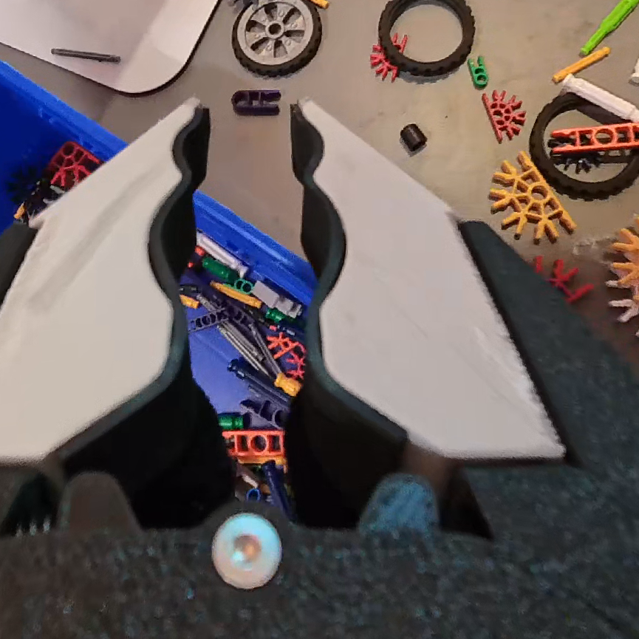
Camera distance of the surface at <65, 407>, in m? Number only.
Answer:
0.069
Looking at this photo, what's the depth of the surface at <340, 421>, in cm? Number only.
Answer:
7.6
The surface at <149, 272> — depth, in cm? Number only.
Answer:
8.4
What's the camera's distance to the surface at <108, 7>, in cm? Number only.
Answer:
28.3
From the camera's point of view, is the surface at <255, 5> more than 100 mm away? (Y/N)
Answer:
Y
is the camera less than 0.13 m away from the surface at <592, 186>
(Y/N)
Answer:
N
